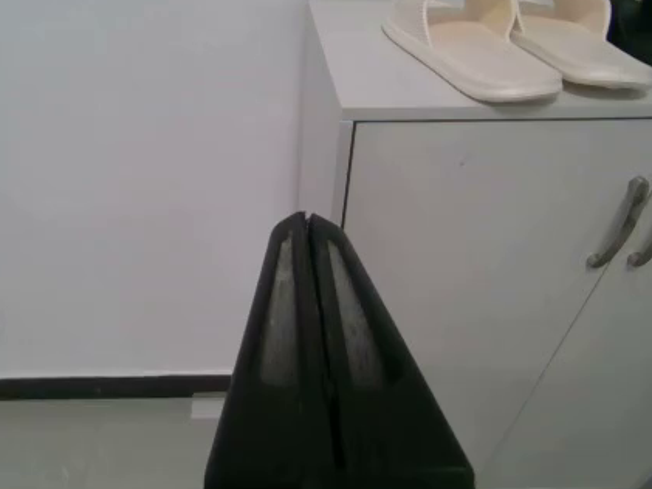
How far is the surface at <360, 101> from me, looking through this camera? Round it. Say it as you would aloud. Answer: Thirty-seven centimetres.
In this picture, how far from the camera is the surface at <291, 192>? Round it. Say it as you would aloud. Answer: Seventy-five centimetres.
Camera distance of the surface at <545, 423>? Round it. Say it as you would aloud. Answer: Sixty-nine centimetres.
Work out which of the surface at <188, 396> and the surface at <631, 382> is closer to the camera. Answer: The surface at <631, 382>.
